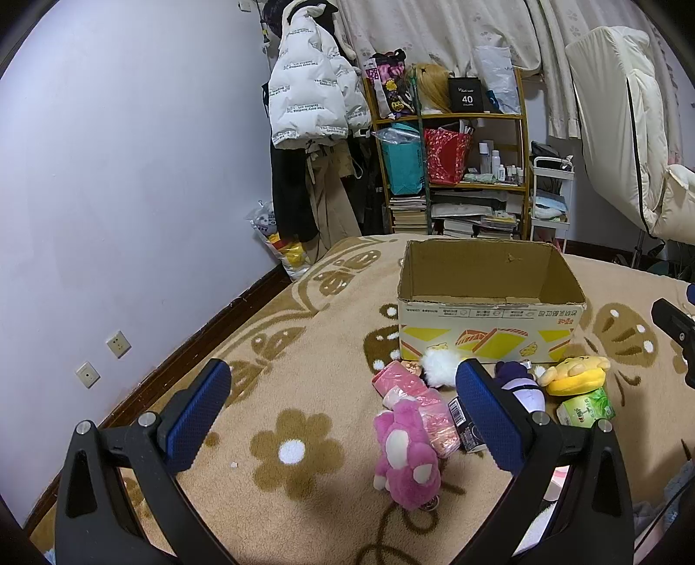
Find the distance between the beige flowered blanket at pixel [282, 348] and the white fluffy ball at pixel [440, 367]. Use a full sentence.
The estimated distance from the white fluffy ball at pixel [440, 367] to the beige flowered blanket at pixel [282, 348] is 10.4 inches.
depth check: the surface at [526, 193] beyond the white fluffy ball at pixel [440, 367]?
yes
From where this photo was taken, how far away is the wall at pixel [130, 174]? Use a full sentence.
From the lens, the wall at pixel [130, 174] is about 29.4 inches away.
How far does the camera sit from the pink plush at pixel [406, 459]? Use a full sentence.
The pink plush at pixel [406, 459] has a depth from the camera of 7.8 inches.
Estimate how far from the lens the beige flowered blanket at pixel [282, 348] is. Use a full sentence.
In camera coordinates, the beige flowered blanket at pixel [282, 348] has a depth of 17.4 inches.
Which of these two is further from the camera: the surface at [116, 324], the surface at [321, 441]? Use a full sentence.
As for the surface at [116, 324] and the surface at [321, 441], the farther away is the surface at [116, 324].
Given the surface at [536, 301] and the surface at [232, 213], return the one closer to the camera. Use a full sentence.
Looking at the surface at [536, 301] and the surface at [232, 213], what sits nearer the lens is the surface at [536, 301].
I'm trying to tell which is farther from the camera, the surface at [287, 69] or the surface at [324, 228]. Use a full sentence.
Between the surface at [324, 228] and the surface at [287, 69], the one that lies farther from the camera is the surface at [324, 228].
